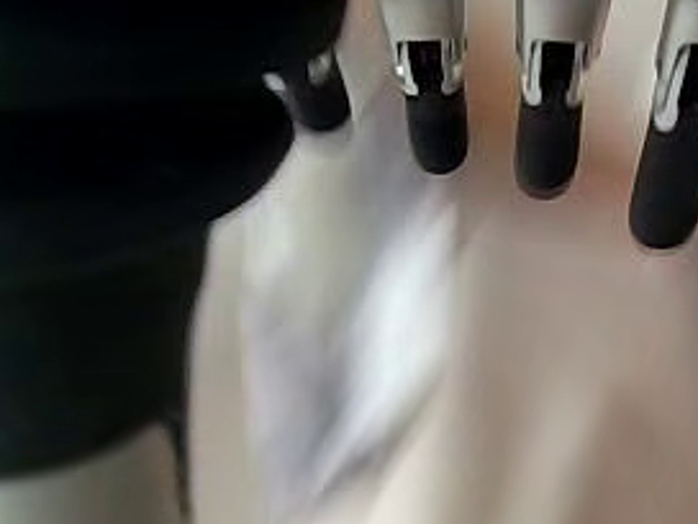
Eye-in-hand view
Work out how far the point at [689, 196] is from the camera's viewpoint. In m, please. 0.151 meters
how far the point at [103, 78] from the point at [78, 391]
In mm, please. 31 millimeters
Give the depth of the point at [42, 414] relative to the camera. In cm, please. 7.5 centimeters
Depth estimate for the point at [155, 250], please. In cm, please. 7.0 centimeters
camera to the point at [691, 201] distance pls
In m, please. 0.152 meters
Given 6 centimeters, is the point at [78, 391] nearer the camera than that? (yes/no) no
